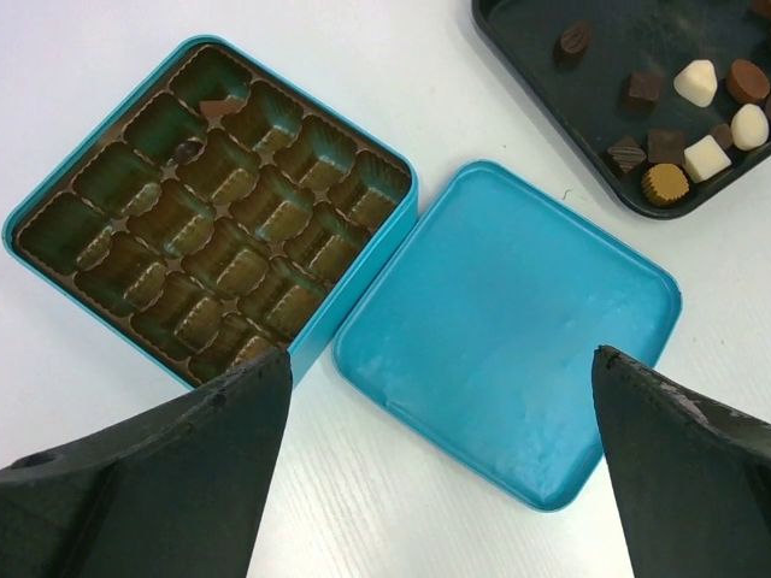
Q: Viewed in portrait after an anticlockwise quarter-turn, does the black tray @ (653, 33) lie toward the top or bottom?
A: top
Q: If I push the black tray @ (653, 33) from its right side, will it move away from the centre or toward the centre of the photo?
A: toward the centre
